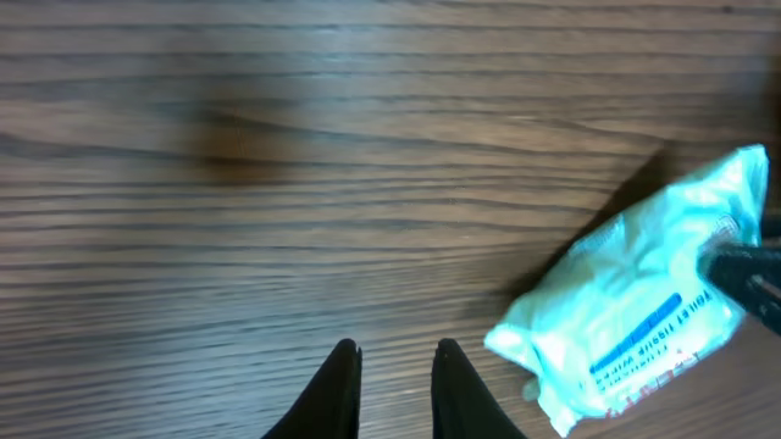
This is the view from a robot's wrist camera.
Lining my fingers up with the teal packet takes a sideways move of 3.6 in to the right.
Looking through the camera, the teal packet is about 6.1 in away.
